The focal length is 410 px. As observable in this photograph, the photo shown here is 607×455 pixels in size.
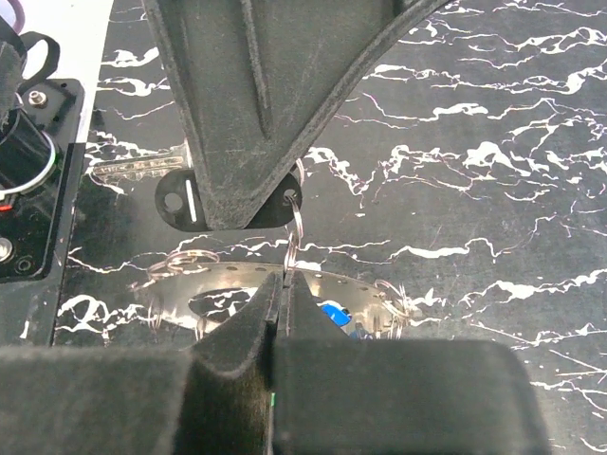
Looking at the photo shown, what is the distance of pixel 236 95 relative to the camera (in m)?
0.114

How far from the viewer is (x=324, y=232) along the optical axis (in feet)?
1.085

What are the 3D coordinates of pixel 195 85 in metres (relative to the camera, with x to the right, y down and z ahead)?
(-0.029, -0.038, 0.112)

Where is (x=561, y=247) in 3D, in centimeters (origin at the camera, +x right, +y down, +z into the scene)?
(20.9, 1.7, 33.0)

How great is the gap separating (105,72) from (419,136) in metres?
0.307

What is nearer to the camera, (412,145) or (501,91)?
(412,145)

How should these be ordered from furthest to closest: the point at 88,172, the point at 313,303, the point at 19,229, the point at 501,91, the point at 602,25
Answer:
1. the point at 602,25
2. the point at 501,91
3. the point at 88,172
4. the point at 19,229
5. the point at 313,303

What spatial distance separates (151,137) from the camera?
36.7 cm

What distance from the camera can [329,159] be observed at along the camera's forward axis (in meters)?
0.361

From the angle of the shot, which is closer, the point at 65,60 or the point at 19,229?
the point at 19,229

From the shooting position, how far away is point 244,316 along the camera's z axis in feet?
0.322

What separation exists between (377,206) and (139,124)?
0.226 meters

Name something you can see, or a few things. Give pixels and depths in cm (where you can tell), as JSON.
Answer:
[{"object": "thin keyring", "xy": [293, 237]}, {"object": "black-headed key", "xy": [180, 201], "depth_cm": 13.6}]

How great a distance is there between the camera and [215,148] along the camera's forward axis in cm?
12.1

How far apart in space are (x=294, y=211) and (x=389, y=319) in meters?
0.190

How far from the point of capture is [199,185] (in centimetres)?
12.6

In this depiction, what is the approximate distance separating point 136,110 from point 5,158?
11.8 centimetres

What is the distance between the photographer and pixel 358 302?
12.00 inches
